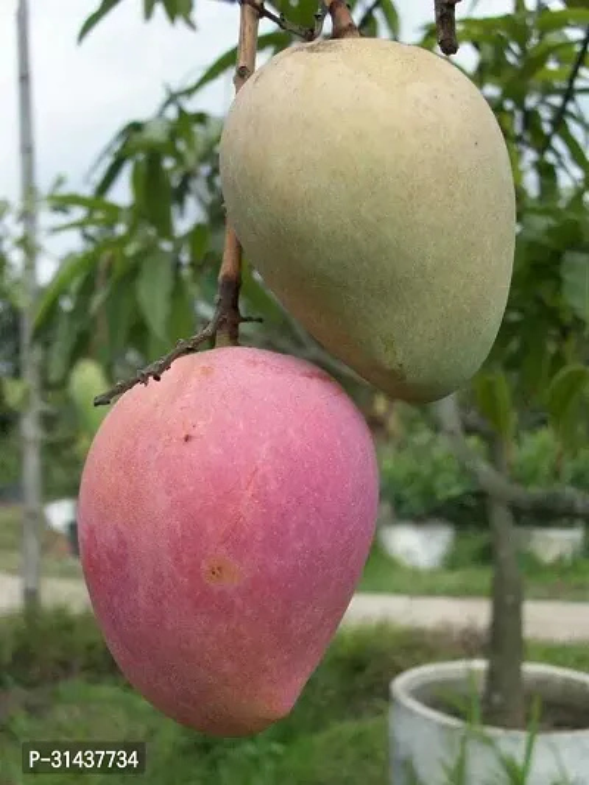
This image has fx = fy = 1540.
Operator: How far do you reckon the pink mango near 226,533 is from the green mango near 376,206? In centimeters, please.
Robot: 11.0 centimeters
Operator: Would the pink mango near 226,533 make it through a 21 centimeters-wide passage? (yes/no)
Robot: yes
Operator: What would you say the width of the green mango near 376,206 is? In centimeters, please.
Robot: 8.6 centimeters
Operator: What's the distance from my viewpoint to the pink mango near 226,533? In centimeters, please.
Robot: 47.3 centimeters
